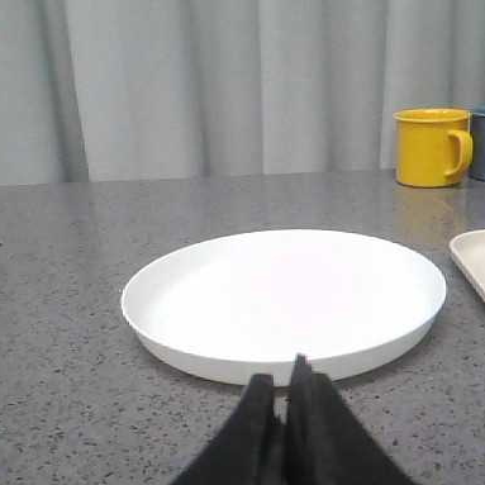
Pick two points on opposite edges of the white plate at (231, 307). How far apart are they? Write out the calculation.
Physical size ≈ 17.2 cm
Edge pixels: (125, 316), (443, 299)
Size in the image = √((443 − 125)² + (316 − 299)²) = 318 px
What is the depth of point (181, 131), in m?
0.689
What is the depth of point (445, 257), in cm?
44.4
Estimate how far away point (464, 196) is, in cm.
58.8
